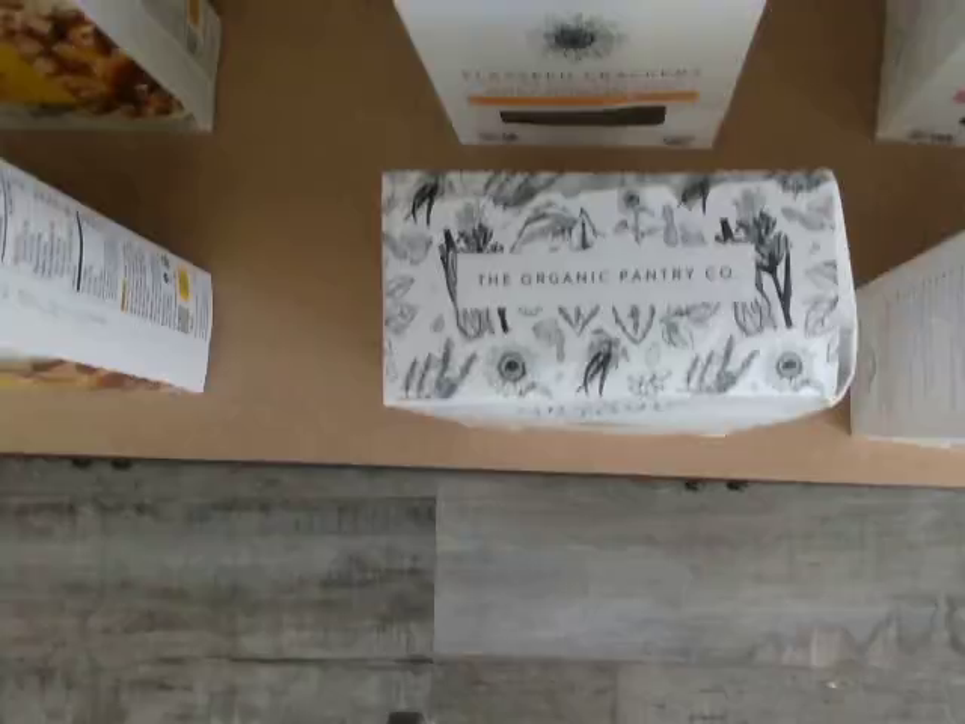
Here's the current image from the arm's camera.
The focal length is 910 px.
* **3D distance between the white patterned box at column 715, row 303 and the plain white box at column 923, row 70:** 19.5 centimeters
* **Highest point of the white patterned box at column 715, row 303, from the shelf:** 19.3 centimeters
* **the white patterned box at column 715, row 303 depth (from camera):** 23.1 centimeters
